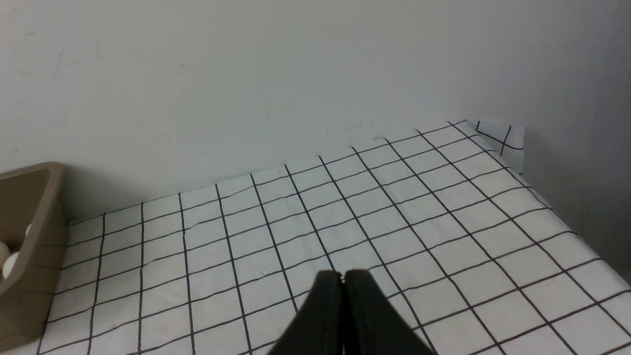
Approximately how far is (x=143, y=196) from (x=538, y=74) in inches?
22.38

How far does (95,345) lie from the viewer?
17.13 inches

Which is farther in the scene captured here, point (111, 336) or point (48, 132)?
point (48, 132)

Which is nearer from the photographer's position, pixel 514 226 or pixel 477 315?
pixel 477 315

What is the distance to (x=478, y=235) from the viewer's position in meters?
0.464

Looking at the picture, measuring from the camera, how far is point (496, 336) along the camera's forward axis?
14.57 inches

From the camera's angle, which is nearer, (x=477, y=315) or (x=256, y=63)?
(x=477, y=315)

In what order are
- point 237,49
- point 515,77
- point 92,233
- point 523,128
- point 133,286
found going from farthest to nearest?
point 523,128, point 515,77, point 92,233, point 237,49, point 133,286

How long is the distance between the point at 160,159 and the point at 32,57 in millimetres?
174

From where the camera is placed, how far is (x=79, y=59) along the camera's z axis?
50.4 cm

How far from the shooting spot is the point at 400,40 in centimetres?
57.7

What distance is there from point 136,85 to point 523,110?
532mm

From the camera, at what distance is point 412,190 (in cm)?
54.2

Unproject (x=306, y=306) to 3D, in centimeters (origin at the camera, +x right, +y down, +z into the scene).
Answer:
(-0.2, 2.7, 9.5)

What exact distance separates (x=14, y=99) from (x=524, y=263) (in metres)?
0.554

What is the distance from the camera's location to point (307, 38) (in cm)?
54.9

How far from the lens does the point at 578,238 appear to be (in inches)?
17.25

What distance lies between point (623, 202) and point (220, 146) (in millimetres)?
754

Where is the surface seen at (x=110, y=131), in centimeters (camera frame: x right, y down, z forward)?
(-24.3, -5.5, 55.6)

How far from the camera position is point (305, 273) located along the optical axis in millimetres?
462

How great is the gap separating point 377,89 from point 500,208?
224 mm

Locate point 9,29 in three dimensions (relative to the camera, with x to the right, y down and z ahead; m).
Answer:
(-0.308, -0.149, 0.472)

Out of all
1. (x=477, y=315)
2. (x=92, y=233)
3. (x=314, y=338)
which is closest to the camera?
(x=314, y=338)
